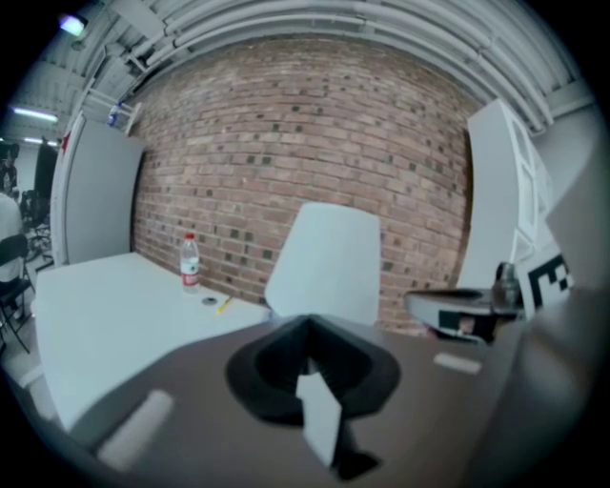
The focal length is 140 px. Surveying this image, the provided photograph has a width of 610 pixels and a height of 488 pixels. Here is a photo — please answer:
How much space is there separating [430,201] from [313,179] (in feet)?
1.821

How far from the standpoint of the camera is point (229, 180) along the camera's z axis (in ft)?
1.966

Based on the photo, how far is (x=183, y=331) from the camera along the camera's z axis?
278 millimetres

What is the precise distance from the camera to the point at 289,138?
1.823ft

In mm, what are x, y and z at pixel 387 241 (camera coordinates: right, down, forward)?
(349, -8, 571)

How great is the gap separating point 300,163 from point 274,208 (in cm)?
22.2

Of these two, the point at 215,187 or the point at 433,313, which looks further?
the point at 215,187

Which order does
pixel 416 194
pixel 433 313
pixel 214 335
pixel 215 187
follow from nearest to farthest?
pixel 433 313 → pixel 214 335 → pixel 416 194 → pixel 215 187

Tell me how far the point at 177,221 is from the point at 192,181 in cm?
24.2

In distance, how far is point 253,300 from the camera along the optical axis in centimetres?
65.3

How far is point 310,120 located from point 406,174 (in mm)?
500

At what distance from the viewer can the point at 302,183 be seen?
0.573m

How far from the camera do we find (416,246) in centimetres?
56.1

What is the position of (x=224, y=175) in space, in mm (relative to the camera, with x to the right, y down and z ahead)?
(-393, -326, 599)

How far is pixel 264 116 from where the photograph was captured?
1.807ft

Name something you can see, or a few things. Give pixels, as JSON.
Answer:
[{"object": "shade", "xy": [329, 263]}]

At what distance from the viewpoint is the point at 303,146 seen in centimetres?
55.5

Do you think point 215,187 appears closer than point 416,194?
No
